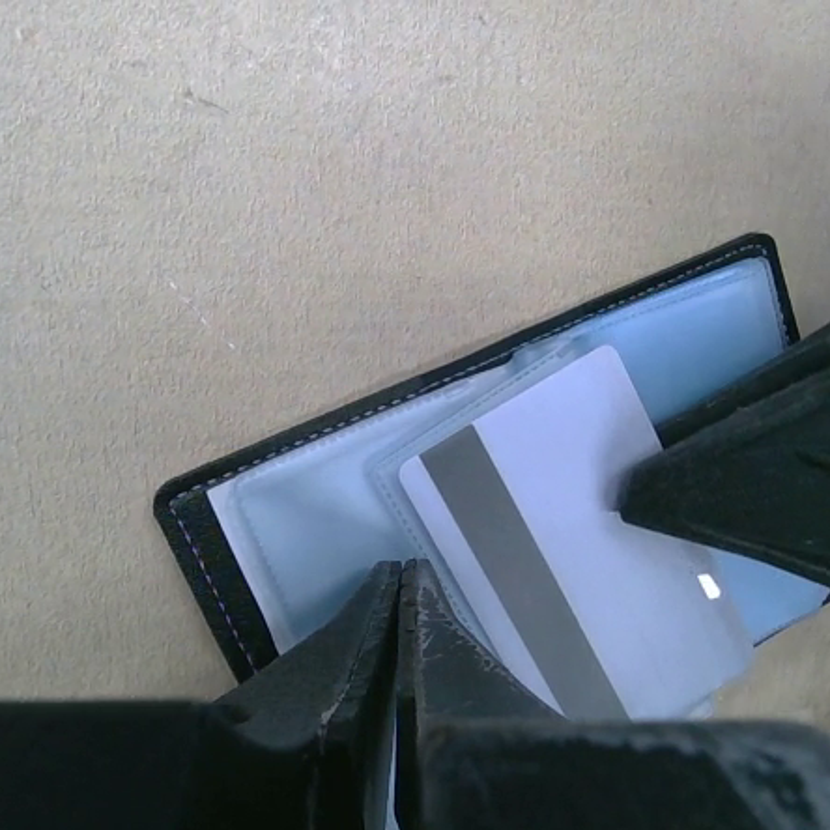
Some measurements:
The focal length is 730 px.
The distance from the fingertips to the card holder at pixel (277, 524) is 3 cm.
The lateral correction needed for the white credit card is to the right.
